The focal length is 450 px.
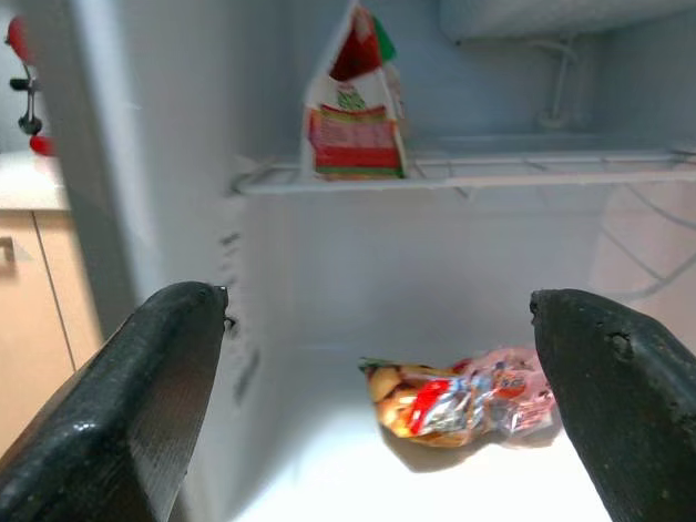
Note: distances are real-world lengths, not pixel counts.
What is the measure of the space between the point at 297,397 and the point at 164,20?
0.278m

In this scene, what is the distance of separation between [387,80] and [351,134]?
0.039 m

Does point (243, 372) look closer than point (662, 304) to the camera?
Yes

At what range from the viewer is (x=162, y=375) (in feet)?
0.219

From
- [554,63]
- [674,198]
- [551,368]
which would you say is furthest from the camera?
[554,63]

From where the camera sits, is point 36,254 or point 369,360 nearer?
point 369,360

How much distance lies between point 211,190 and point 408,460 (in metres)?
0.219

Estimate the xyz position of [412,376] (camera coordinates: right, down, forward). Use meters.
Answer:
(0.046, 0.083, 0.323)

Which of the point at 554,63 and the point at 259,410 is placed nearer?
the point at 259,410

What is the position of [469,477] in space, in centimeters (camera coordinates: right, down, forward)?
(7.9, 14.1, 29.2)

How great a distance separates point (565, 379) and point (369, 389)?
0.856 ft

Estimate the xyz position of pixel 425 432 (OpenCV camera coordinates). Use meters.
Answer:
(0.048, 0.107, 0.280)

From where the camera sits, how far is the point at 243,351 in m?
0.288

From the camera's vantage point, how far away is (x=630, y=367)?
0.068m

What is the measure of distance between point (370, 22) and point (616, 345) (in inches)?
9.56

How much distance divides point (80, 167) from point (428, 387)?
23.6 centimetres

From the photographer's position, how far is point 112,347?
0.220 feet

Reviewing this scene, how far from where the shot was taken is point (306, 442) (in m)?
0.319

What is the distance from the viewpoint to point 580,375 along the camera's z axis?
8.3cm

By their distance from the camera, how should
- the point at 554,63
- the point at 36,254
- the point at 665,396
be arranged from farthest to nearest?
the point at 36,254 → the point at 554,63 → the point at 665,396

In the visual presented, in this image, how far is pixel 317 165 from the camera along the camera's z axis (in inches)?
10.98

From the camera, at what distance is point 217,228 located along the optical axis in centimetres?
25.2

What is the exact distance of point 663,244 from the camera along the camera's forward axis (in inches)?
14.88
